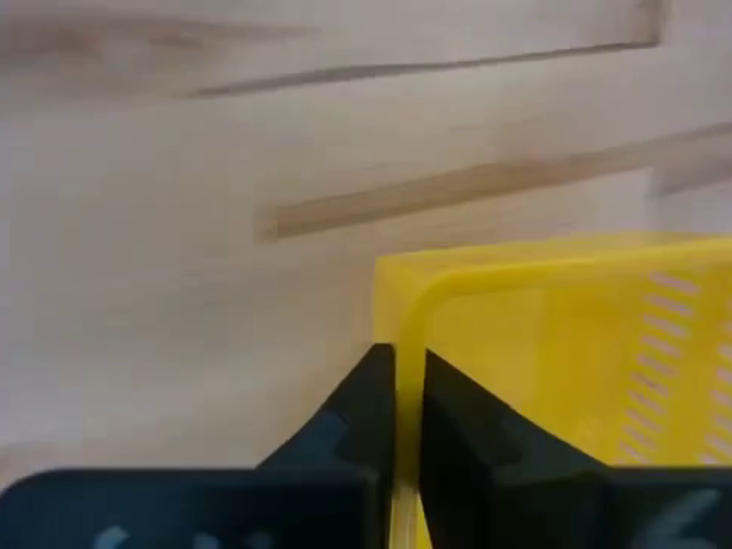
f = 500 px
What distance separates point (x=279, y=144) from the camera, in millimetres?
153 millimetres

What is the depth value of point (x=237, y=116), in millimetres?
146 millimetres

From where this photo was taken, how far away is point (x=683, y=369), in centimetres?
17.2 centimetres

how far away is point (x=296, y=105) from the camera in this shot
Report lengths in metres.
0.152 metres

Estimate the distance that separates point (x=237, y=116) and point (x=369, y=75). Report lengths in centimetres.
4.4 centimetres

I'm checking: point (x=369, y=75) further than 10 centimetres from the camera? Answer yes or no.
yes

